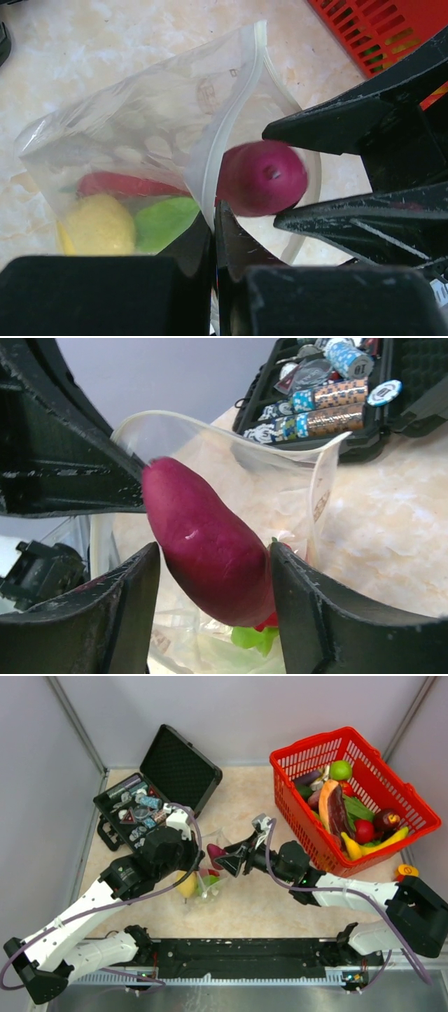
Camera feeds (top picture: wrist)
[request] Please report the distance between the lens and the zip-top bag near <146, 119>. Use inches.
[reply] 12.8 in
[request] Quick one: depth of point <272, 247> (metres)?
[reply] 0.398 m
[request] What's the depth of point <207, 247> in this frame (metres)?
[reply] 0.090 m
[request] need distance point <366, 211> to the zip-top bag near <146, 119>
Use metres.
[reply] 0.250 m
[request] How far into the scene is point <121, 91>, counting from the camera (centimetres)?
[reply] 34.1 cm
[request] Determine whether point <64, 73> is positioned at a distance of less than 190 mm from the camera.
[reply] No
